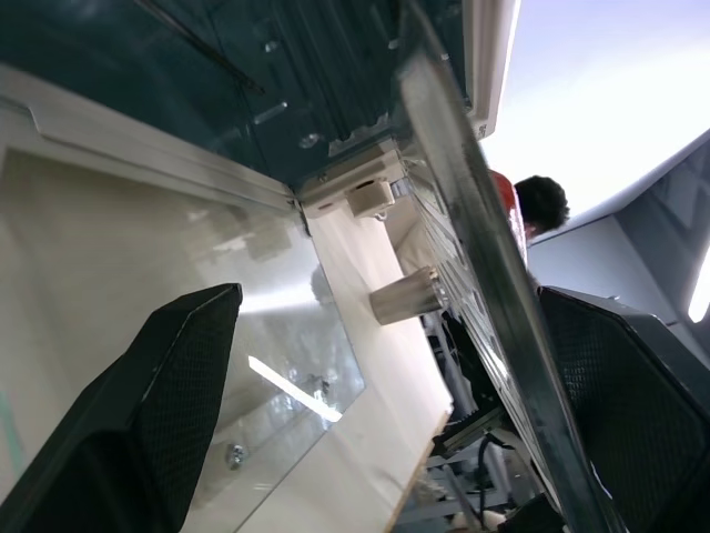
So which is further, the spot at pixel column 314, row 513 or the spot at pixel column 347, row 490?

I'd go with the spot at pixel column 347, row 490.

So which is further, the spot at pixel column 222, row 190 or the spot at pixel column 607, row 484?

I'd go with the spot at pixel column 222, row 190.

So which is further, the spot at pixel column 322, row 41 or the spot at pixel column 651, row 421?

I'd go with the spot at pixel column 322, row 41.

